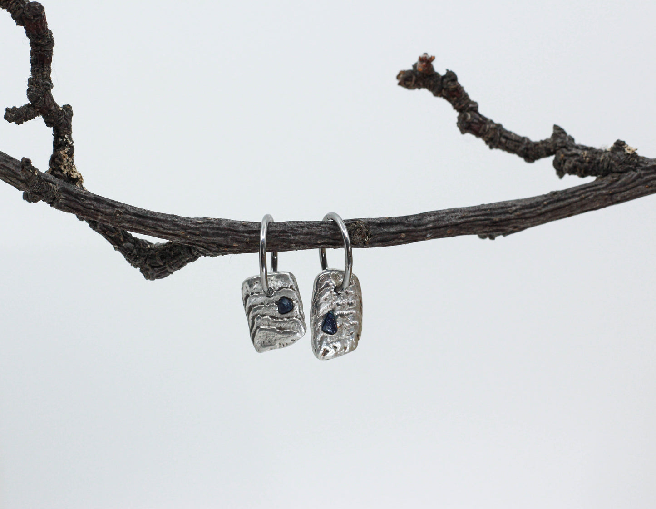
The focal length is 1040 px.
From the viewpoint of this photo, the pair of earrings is 18.0 cm away.
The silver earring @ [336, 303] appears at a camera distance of 18.2 cm.
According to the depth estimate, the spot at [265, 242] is 17.6 cm from the camera.
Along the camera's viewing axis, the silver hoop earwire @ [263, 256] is 17.6 cm out.
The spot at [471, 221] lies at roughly 18.8 cm from the camera.
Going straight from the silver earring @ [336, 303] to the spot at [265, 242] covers 1.7 cm.
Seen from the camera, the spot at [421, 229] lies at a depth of 18.5 cm.
